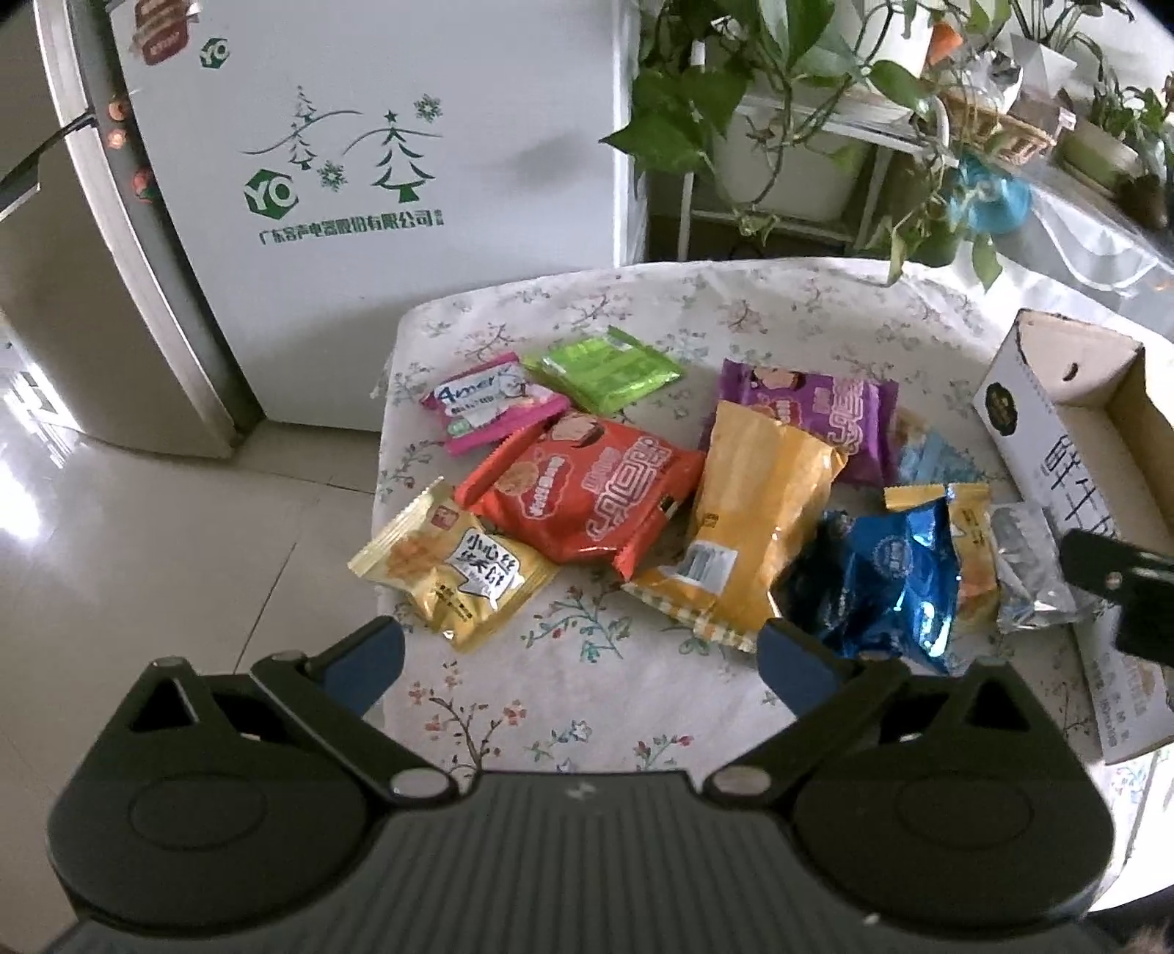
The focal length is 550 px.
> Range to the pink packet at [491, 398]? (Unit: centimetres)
Maybe 30.9 cm.
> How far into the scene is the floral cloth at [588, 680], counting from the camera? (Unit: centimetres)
Maybe 22.8 cm.
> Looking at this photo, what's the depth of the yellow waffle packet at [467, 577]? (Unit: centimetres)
Depth: 24.2 cm.
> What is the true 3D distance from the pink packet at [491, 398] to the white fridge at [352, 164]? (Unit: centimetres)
Somewhere around 28.3 cm.
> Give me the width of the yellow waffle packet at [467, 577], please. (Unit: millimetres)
51 mm, roughly.
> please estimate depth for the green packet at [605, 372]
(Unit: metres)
It's about 0.333 m away.
